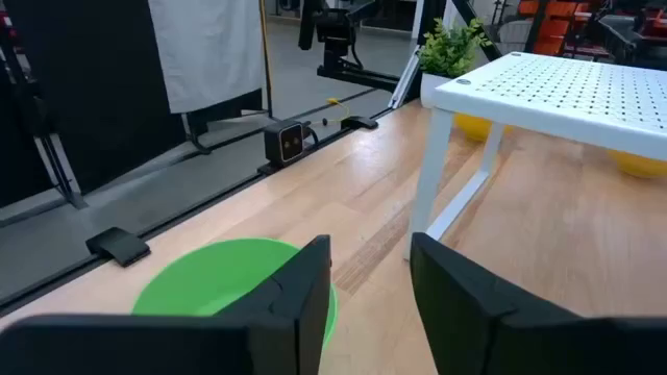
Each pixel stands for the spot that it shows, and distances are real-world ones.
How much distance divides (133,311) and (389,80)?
767mm

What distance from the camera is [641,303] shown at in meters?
0.28

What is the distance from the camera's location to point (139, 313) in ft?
0.66

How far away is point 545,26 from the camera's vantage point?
7.319 feet

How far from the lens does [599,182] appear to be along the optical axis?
451 millimetres

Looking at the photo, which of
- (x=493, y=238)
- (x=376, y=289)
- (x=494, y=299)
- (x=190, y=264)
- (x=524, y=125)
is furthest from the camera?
(x=493, y=238)

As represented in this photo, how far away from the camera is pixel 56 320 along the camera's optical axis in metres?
0.04

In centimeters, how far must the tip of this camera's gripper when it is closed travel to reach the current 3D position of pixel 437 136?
15.5

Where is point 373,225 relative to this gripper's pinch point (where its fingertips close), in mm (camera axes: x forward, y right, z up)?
(245, 26, -20)

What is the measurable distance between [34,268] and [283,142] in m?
1.45

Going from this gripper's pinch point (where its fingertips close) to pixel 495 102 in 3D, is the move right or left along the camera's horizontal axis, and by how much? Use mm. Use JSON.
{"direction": "right", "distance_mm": 86}

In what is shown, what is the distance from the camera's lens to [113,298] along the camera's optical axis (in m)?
0.26

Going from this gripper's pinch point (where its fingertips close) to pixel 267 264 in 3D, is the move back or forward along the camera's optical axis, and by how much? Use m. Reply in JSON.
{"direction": "forward", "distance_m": 0.149}

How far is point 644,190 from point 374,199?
14.31 inches

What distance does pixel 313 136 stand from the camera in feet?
1.75

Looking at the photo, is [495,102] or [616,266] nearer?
[495,102]

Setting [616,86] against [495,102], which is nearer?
[495,102]

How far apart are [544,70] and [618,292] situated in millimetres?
204

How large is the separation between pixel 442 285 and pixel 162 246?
11.95 inches

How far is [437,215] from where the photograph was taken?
1.231 ft

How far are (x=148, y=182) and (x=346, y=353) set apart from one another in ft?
6.39

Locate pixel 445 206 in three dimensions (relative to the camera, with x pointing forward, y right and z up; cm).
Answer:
(39.1, 12.5, -2.1)

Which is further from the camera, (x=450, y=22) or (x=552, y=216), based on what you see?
(x=450, y=22)

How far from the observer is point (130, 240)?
0.31 m

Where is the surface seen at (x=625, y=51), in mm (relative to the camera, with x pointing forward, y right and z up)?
(534, 460, 220)

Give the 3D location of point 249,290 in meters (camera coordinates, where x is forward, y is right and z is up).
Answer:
(0.262, -0.069, -0.079)

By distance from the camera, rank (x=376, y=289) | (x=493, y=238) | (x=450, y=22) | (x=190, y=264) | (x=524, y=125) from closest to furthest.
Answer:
(x=524, y=125) < (x=190, y=264) < (x=376, y=289) < (x=493, y=238) < (x=450, y=22)
